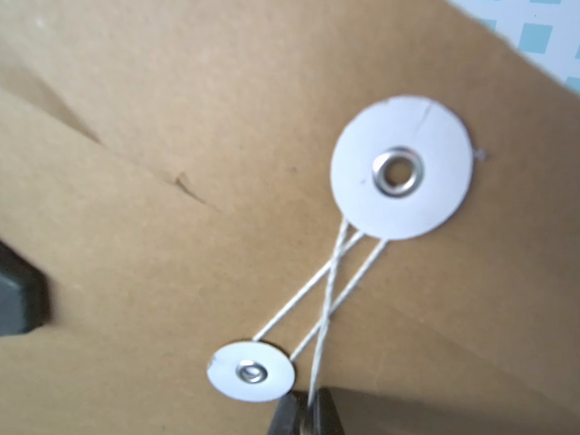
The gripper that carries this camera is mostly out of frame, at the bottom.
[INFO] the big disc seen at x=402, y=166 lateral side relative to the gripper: Right
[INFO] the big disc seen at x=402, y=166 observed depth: 59mm
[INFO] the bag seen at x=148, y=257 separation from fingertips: 62mm
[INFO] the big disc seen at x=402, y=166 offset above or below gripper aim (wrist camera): 72mm up
